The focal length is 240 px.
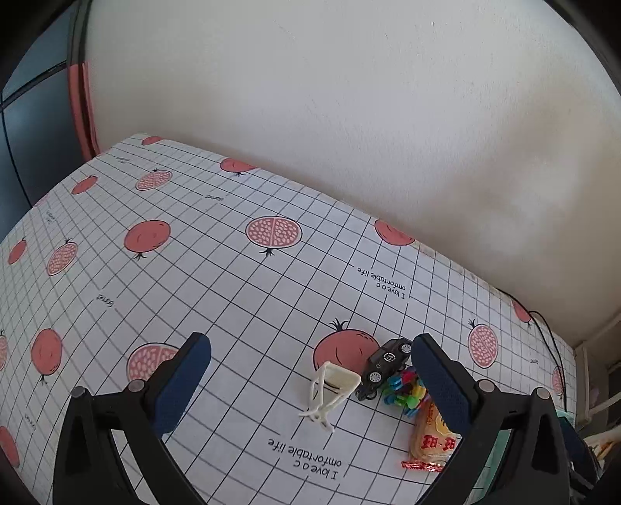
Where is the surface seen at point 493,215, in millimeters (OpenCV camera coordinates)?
(312, -88, 310)

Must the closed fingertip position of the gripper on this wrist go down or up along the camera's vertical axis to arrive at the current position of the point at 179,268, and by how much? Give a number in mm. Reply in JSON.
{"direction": "up", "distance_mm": 34}

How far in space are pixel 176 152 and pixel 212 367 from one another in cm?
43.6

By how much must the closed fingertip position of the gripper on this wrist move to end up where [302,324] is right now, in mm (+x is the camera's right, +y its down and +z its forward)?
(-7, 22, 104)

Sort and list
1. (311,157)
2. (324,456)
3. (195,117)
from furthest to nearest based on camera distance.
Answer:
1. (195,117)
2. (311,157)
3. (324,456)

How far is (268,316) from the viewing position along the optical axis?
0.233m

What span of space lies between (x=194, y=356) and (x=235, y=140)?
49.3 centimetres

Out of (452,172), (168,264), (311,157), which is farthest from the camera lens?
(311,157)

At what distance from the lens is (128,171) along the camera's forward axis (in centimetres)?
34.6

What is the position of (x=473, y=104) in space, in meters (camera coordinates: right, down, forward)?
(0.233, -0.232, 0.219)

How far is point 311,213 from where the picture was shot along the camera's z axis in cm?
34.0

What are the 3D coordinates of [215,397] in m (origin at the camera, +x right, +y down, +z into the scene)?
(-0.083, 0.113, 0.175)

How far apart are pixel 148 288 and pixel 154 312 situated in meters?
0.031

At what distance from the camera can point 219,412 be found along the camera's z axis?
16.7 cm

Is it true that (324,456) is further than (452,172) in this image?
No

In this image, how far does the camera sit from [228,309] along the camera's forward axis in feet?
0.754

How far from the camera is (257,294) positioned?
0.246 m

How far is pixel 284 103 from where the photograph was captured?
0.357 m

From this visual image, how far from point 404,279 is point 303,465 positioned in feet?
0.806

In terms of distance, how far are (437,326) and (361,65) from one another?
0.387 meters

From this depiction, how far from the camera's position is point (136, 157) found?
0.380 m

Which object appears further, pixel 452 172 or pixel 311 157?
pixel 311 157

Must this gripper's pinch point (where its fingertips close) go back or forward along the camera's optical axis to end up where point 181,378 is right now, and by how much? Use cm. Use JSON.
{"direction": "back", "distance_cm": 5.6}

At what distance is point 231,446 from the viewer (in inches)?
5.93

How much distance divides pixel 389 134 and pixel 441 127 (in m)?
0.086

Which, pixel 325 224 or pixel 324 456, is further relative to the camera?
pixel 325 224

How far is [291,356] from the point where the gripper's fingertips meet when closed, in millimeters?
96
